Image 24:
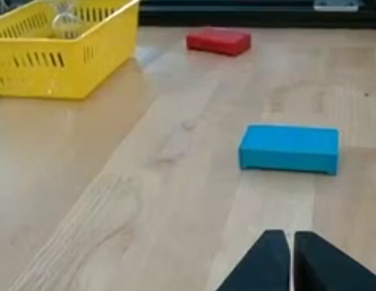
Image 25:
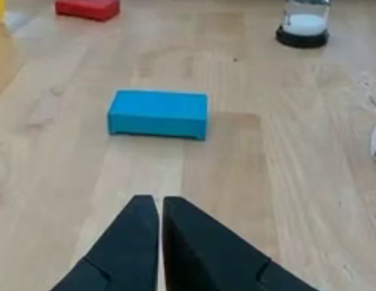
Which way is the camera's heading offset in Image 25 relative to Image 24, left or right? Right
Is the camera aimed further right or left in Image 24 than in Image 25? Left
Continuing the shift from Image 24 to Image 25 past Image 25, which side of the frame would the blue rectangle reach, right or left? Left
